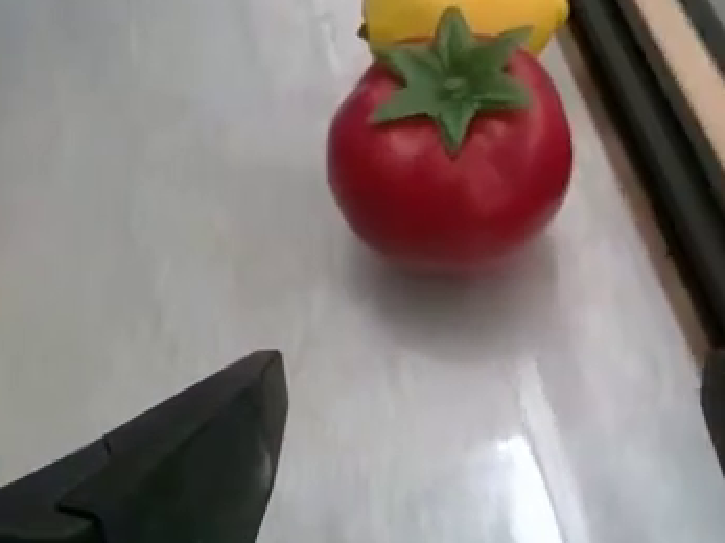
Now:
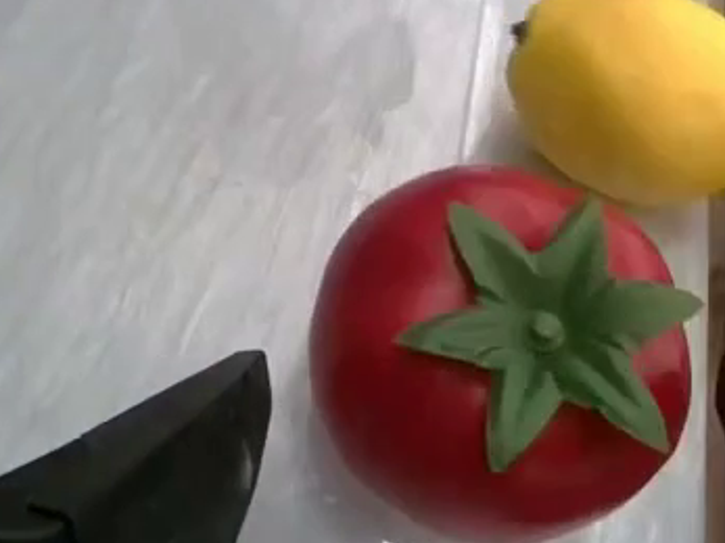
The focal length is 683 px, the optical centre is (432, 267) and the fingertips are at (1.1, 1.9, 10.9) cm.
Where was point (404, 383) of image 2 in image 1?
[382, 143]
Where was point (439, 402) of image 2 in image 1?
[406, 142]
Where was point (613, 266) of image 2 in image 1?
[474, 33]
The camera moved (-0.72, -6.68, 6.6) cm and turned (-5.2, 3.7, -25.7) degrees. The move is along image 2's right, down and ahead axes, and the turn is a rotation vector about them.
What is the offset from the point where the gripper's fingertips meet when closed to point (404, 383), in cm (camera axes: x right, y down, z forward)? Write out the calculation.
Match in image 1: (382, 143)
Lens distortion: small
With the camera's turn undone = (382, 143) rotated by (5.2, -3.7, 25.7) degrees = (412, 59)
Parallax in y = 59 - 383 = -324 px
Pixels from centre = 59 - 267 = -208 px
Depth = (focal length · move down - pixels from centre · move ahead) / parallax = (683 · (-6.68) - (-208) · 6.6) / (-324) = (-4562.44 - (-1372.8)) / (-324) = -3189.64 / (-324) = 9.8 cm
Right of the camera = (x - centre x) · depth / focal length = (404 - 432) · 9.8 / 683 = -0.4 cm
Down from the camera = (y - centre y) · depth / focal length = (383 - 267) · 9.8 / 683 = 1.7 cm
From the fingertips = (right, down, depth) - fingertips = (-0.4, 1.7, 9.8) - (1.1, 1.9, 10.9) = (-1.5, -0.2, -1.1) cm
If I closed now, would that point be between the fingertips? yes
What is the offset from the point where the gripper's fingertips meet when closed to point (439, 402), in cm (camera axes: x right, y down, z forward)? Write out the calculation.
Match in image 1: (406, 142)
Lens distortion: small
With the camera's turn undone = (406, 142) rotated by (5.2, -3.7, 25.7) degrees = (434, 70)
Parallax in y = 70 - 402 = -332 px
Pixels from centre = 70 - 267 = -197 px
Depth = (focal length · move down - pixels from centre · move ahead) / parallax = (683 · (-6.68) - (-197) · 6.6) / (-332) = (-4562.44 - (-1300.2)) / (-332) = -3262.24 / (-332) = 9.8 cm
Right of the camera = (x - centre x) · depth / focal length = (439 - 432) · 9.8 / 683 = 0.1 cm
Down from the camera = (y - centre y) · depth / focal length = (402 - 267) · 9.8 / 683 = 1.9 cm
From the fingertips = (right, down, depth) - fingertips = (0.1, 1.9, 9.8) - (1.1, 1.9, 10.9) = (-1.0, 0.0, -1.1) cm
If I closed now, would that point be between the fingertips? yes
